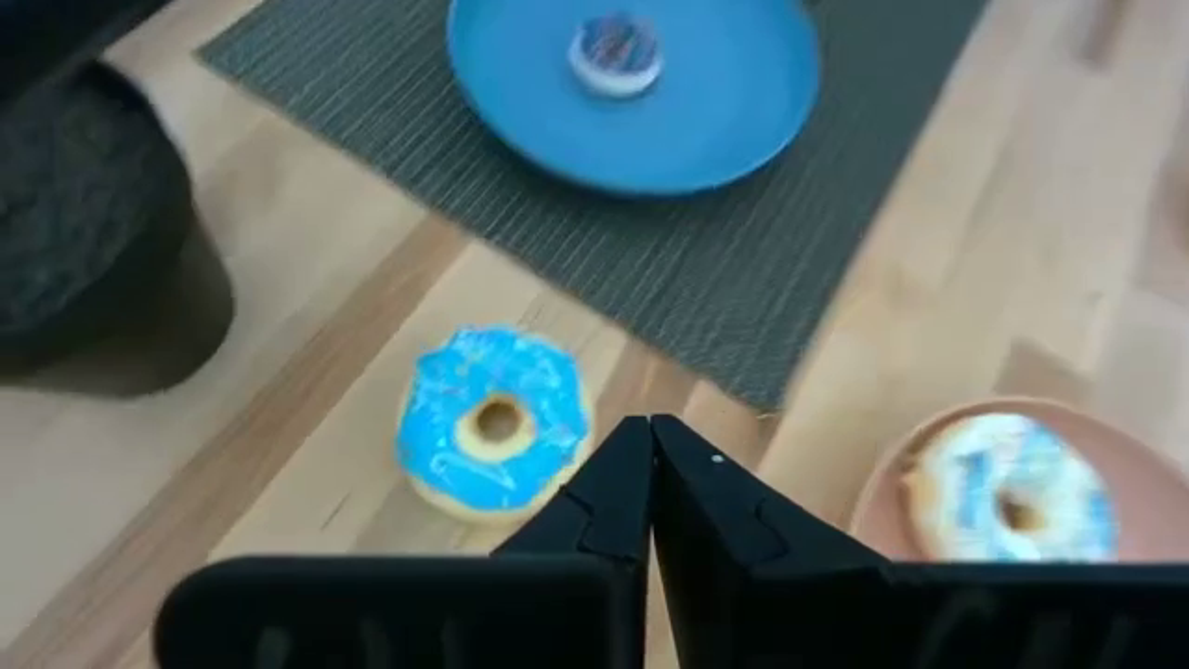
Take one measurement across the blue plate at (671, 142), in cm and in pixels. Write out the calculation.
Real size ≈ 19.1 cm
Opposite edges: (469, 97), (814, 97)
Apparent size = 814 − 469 = 345 px
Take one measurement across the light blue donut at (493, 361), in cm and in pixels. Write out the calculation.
Real size ≈ 7.3 cm
Opposite edges: (453, 497), (532, 337)
Apparent size = √((532 − 453)² + (497 − 337)²) = 178 px
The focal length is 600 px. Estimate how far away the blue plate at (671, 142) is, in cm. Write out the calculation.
Distance = focal length × real size ÷ apparent size = 600 × 19.1 ÷ 345 = 33.2 cm
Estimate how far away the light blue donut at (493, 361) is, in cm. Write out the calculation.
Distance = focal length × real size ÷ apparent size = 600 × 7.3 ÷ 178 = 24.6 cm
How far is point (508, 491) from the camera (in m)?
0.24
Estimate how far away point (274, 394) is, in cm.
27.1
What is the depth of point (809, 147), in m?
0.36
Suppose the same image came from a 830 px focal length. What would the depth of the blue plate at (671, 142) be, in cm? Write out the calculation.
Distance = focal length × real size ÷ apparent size = 830 × 19.1 ÷ 345 = 46.0 cm
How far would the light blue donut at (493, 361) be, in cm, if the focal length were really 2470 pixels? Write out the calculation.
Distance = focal length × real size ÷ apparent size = 2470 × 7.3 ÷ 178 = 101.3 cm
